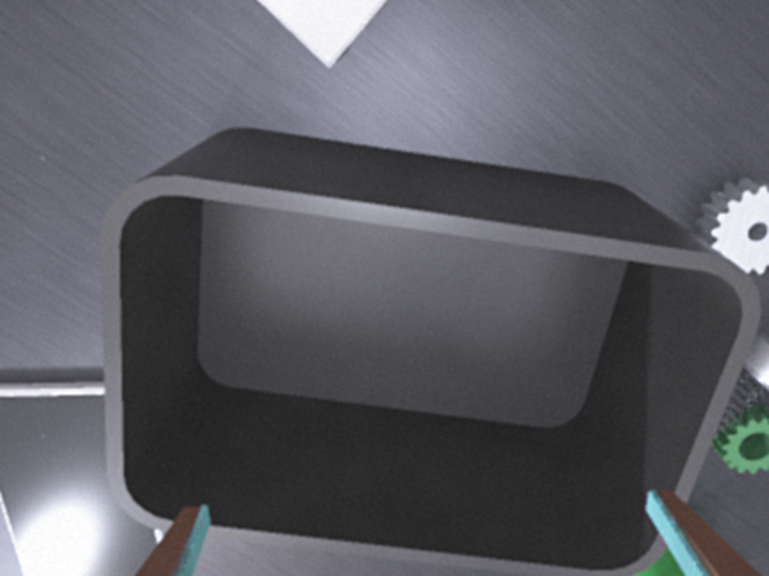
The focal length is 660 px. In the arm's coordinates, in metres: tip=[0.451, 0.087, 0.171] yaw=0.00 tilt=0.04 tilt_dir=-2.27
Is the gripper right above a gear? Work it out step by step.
Gear: pixel (757, 211)
Spot straight below the gripper: (412, 303)
Offset right in the image ≈ 0.128 m
Offset up in the image ≈ 0.040 m
Image right, in the arm's axes = (cos(yaw), sin(yaw)) = (cos(0.00), sin(0.00)) = (1.000, 0.000)
Image up, in the arm's axes = (-sin(yaw), cos(yaw)) = (0.000, 1.000)
Move = offset right × image right + offset up × image up = 0.128 × (1.000, 0.000) + 0.040 × (0.000, 1.000) = (0.128, 0.040) m
New position = tip + move = (0.451, 0.087) + (0.128, 0.040) = (0.579, 0.127) m
Length of the move = √(0.128² + 0.040²) = 0.134 m
Lined up (within 0.02 m)? 0.134 ≥ 0.02, so no
